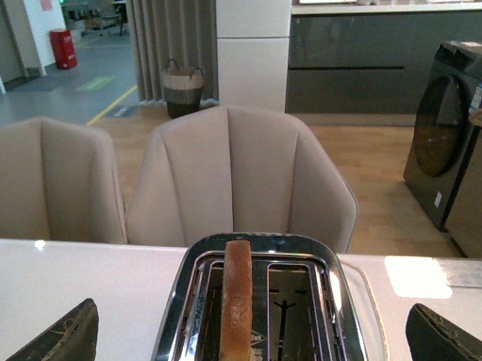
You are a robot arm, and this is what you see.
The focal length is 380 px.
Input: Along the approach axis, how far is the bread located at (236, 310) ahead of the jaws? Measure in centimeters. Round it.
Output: 11 centimetres
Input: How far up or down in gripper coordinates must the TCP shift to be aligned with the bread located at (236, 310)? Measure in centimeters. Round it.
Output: down: 10 centimetres
